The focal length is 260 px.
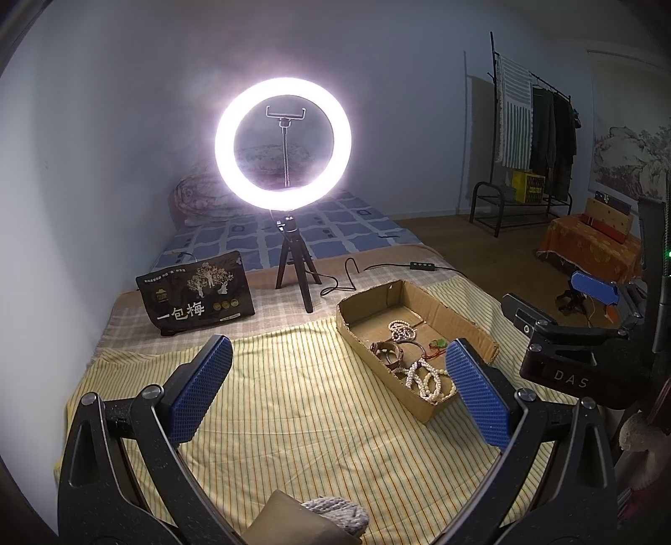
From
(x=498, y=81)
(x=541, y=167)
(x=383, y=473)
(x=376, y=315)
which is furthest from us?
(x=541, y=167)

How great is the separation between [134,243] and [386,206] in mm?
1740

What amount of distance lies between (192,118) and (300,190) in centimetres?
139.5

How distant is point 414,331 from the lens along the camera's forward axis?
46.7 centimetres

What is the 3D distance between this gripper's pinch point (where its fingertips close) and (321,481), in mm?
259

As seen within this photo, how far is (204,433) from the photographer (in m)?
0.285

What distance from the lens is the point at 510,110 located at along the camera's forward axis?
141.2 centimetres

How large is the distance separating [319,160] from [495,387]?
1.571ft

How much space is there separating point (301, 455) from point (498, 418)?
30.6 cm

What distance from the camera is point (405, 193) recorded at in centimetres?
198.2

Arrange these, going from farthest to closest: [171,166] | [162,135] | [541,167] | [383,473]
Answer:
[541,167] > [171,166] > [162,135] > [383,473]

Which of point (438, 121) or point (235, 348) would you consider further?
point (438, 121)

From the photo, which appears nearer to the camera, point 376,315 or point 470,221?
point 376,315

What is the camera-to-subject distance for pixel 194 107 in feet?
4.067

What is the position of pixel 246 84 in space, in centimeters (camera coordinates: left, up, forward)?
(57.3, 115.0, 128.5)

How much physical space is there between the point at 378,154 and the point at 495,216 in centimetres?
131.2

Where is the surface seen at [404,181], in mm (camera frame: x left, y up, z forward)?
(-545, 663, 1935)

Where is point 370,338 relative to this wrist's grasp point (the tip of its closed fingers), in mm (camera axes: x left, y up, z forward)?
(-64, -101, 330)

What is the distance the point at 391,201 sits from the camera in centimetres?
198.5

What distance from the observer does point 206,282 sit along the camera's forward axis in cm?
47.5

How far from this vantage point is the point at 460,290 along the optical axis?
0.578 metres

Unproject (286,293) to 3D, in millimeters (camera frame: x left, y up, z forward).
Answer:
(119, -69, 613)

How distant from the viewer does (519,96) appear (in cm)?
137.4

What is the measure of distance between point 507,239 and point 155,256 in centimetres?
224.9

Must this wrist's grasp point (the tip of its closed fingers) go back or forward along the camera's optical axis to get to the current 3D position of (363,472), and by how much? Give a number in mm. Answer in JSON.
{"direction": "forward", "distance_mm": 117}

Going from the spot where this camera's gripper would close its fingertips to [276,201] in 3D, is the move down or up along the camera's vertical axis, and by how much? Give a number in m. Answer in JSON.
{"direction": "up", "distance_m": 0.155}

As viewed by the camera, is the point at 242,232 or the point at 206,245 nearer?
the point at 206,245
